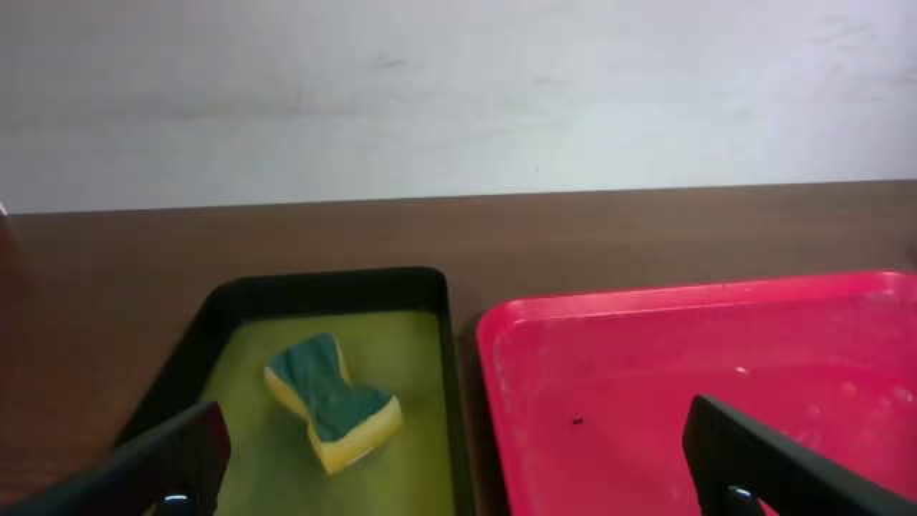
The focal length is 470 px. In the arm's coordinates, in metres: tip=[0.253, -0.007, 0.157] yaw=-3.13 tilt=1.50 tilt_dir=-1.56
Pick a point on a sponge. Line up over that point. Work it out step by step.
Sponge: at (351, 414)
Spot straight below the gripper: below the image
Error right in the image ~ -0.065 m
Error up in the image ~ 0.127 m
Image right, in the arm's axes = (cos(yaw), sin(yaw)) = (cos(-3.13), sin(-3.13)) = (-1.000, -0.012)
Image up, in the arm's axes = (-sin(yaw), cos(yaw)) = (0.012, -1.000)
Move = error right * image right + error up * image up = -0.065 * (-1.000, -0.012) + 0.127 * (0.012, -1.000) = (0.067, -0.126) m
New position = tip + move = (0.253, -0.007) + (0.067, -0.126) = (0.320, -0.133) m
Length of the move = sqrt(0.067**2 + (-0.126)**2) = 0.143 m
Lined up to begin with (within 0.02 m)? 0.143 >= 0.02, so no
